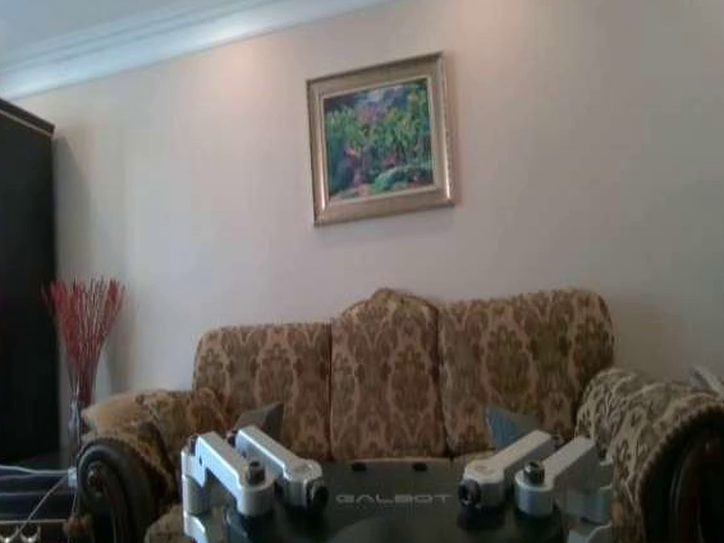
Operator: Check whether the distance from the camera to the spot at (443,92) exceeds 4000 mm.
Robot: no
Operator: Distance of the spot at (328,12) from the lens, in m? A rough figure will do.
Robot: about 2.45 m
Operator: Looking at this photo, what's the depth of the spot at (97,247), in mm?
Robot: about 2622 mm
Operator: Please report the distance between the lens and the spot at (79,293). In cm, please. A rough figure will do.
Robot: about 245 cm
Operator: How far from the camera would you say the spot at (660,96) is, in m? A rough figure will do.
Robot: about 2.09 m
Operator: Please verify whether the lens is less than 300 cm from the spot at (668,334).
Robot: yes
